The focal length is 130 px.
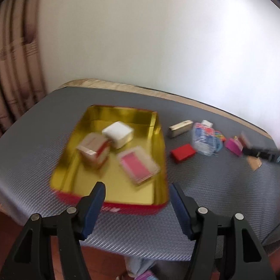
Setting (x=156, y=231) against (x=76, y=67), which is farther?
(x=76, y=67)

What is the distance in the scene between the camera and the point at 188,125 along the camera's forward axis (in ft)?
1.144

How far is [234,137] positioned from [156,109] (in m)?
0.294

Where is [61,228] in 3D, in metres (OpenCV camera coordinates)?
(-0.043, 0.048, 0.051)

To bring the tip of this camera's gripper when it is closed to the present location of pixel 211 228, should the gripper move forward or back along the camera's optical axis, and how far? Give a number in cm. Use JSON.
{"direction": "back", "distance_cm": 7.4}

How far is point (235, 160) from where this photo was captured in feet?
0.996

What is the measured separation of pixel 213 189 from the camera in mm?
234

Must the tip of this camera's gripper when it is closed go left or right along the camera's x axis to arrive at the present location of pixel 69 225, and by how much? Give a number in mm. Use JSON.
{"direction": "left", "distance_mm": 36}

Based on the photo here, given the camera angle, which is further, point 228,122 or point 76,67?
point 76,67

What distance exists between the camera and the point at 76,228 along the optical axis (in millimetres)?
58

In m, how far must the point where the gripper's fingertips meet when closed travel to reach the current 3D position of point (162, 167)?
0.101

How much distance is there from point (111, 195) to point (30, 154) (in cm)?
22.1

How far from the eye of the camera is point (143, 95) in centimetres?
49.0

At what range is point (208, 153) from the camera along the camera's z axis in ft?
1.004

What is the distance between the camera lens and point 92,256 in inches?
18.82

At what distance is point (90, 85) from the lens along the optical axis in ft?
1.727

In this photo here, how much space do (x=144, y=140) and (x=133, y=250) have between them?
0.231 meters

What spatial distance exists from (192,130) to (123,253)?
350 mm

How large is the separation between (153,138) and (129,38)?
1.448ft

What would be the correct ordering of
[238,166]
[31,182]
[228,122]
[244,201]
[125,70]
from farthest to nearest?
[125,70] > [228,122] > [238,166] > [244,201] > [31,182]

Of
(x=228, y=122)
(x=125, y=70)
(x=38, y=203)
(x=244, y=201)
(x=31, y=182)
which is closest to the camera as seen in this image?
(x=38, y=203)

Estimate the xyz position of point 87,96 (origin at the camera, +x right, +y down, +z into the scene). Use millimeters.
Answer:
(-194, -165, 448)

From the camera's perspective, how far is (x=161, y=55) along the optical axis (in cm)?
46.3

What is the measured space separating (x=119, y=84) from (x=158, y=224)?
0.541 meters

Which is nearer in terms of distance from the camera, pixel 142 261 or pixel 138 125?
pixel 142 261

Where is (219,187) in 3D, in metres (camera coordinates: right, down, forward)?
(0.175, 0.100, 0.239)

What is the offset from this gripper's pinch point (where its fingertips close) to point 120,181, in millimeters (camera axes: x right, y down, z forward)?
(-31, 31, 98)
